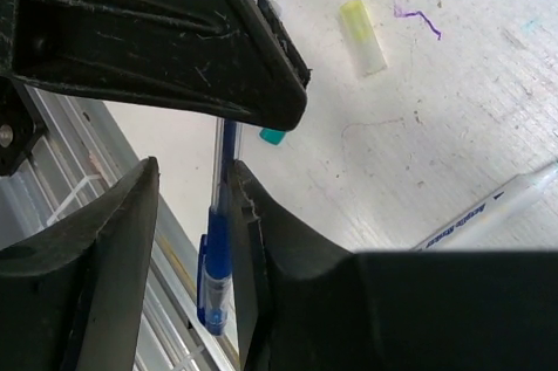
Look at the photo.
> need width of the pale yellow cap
1.5 centimeters
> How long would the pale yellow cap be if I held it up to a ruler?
4.1 centimeters
